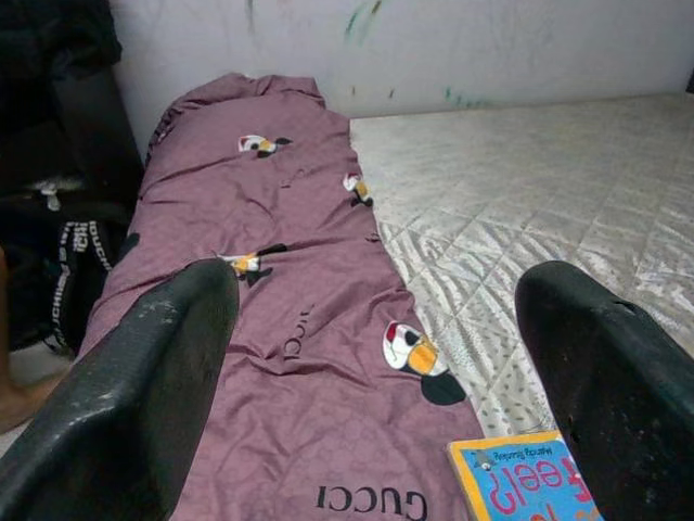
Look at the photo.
[request] Which is further into the scene, the surface at column 117, row 292 or the surface at column 512, row 195? Use a full sentence.
[reply] Ranking the surface at column 117, row 292 and the surface at column 512, row 195 by depth, the farther comes out as the surface at column 512, row 195.
[request] What's the range from the camera to the surface at column 488, row 149? Use a full sentence.
[reply] From the look of it, the surface at column 488, row 149 is 1154 mm from the camera.
[request] Taking depth into account, what's the distance between the surface at column 117, row 292 and the surface at column 192, row 167? Use a full sentence.
[reply] The actual distance between the surface at column 117, row 292 and the surface at column 192, row 167 is close to 395 mm.
[request] Depth to the surface at column 642, row 326, please. Use a full sentence.
[reply] The z-distance from the camera to the surface at column 642, row 326 is 69 mm.
[request] What's nearer the camera in this picture, the surface at column 218, row 322 or the surface at column 192, row 167? Use a full sentence.
[reply] Out of the surface at column 218, row 322 and the surface at column 192, row 167, closest to the camera is the surface at column 218, row 322.
